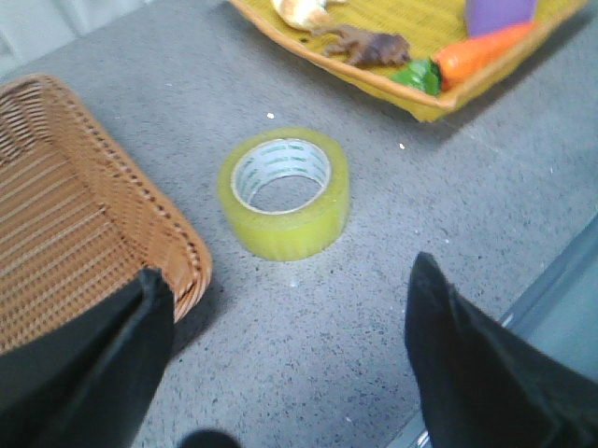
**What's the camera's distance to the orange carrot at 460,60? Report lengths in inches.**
16.8 inches.

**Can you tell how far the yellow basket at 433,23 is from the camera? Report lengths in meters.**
0.537 meters.

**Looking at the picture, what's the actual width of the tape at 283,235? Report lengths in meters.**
0.105 meters.

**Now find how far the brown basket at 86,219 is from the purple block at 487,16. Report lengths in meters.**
0.438 meters.

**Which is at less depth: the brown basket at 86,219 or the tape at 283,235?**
The tape.

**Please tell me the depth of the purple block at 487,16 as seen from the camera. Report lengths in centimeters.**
47.0 centimeters.

